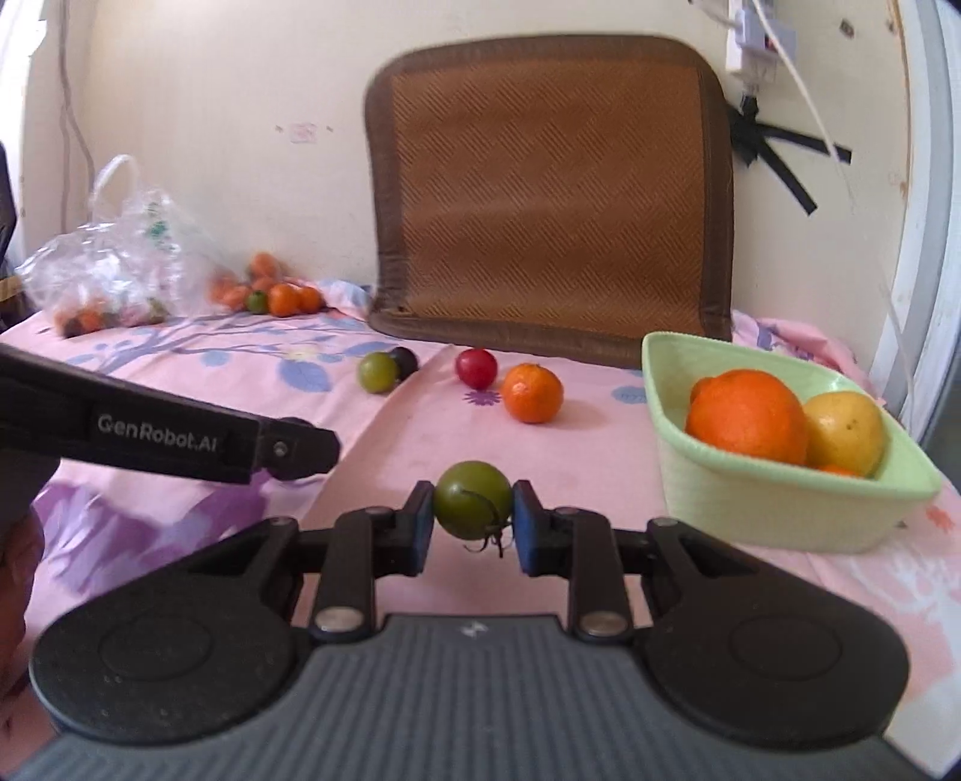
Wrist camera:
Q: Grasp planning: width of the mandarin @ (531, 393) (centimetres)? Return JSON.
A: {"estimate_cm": 3.9}
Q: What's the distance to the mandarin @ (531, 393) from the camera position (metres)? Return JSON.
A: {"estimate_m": 0.259}
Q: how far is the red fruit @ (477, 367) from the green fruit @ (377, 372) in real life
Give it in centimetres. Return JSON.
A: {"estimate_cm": 6.7}
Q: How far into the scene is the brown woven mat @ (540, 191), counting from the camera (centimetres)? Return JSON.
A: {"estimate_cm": 41.1}
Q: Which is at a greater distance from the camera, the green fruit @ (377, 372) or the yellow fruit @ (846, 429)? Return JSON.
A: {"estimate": "green fruit"}
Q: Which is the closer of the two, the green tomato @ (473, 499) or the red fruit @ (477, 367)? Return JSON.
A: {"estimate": "green tomato"}
